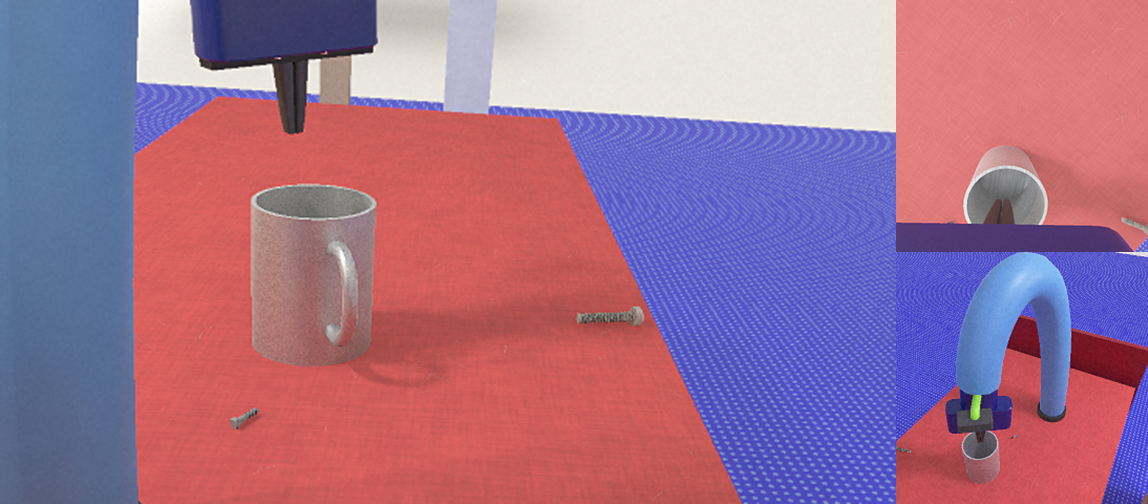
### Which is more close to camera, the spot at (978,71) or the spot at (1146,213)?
spot at (978,71)

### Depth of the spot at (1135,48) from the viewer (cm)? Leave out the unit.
29.5

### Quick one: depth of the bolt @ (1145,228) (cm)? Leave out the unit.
31.2

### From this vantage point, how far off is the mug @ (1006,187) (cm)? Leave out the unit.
29.2

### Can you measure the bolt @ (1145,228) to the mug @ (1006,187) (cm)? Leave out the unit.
23.4

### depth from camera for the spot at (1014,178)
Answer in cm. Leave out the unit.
29.2

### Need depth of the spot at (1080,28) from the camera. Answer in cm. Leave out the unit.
28.5

